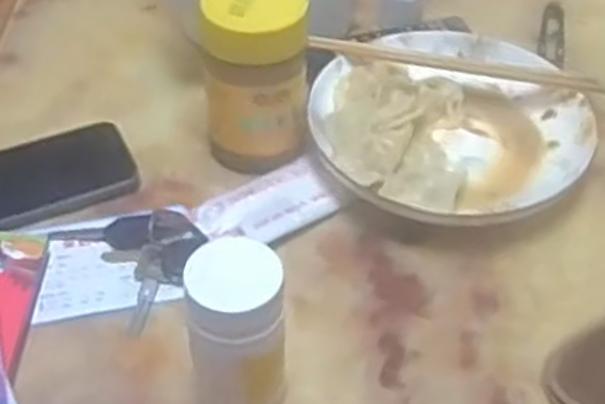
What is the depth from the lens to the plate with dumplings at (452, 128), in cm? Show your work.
Opposite edges: (306, 124), (598, 124)
Real size across the view ≈ 21.5 cm
Size in pixels = 598 − 306 = 292 px
Focal length ≈ 910 px
Depth = focal length × real size ÷ size in pixels = 910 × 21.5 ÷ 292 = 67.0 cm
